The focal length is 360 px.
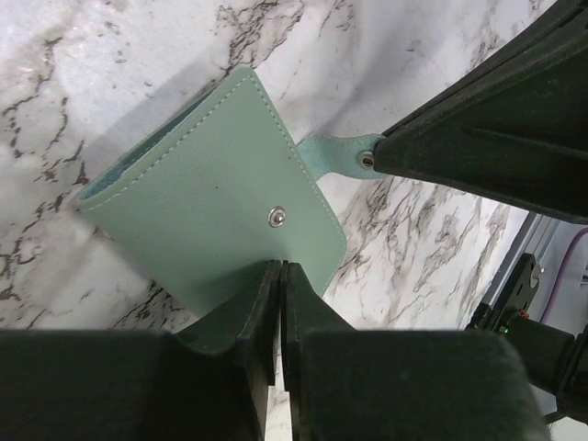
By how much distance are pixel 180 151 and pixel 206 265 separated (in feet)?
0.141

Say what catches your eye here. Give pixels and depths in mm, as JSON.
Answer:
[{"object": "marble counter", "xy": [111, 55], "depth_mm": 115}, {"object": "stud", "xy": [277, 218], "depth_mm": 144}, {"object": "sage-green card holder", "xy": [203, 203], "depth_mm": 121}]

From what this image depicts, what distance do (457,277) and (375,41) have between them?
212 millimetres

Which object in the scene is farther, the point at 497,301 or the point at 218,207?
the point at 497,301

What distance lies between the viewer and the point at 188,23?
0.419 feet

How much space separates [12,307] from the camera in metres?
0.111

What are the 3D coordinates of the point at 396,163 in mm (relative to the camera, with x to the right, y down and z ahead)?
(40, -25, 145)

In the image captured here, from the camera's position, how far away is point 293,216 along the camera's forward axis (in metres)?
0.151

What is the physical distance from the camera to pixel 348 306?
221mm

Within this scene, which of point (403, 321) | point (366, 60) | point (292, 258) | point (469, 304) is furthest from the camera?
point (469, 304)

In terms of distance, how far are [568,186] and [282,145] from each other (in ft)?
0.345

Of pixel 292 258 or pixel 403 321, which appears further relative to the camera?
pixel 403 321

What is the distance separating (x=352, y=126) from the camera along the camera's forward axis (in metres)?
0.191

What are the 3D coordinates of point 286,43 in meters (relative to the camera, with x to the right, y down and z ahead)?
(-0.005, -0.078, 0.155)

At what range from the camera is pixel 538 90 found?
0.377 feet

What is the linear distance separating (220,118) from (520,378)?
10.9cm

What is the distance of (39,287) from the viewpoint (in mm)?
115

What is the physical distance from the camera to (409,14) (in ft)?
0.663
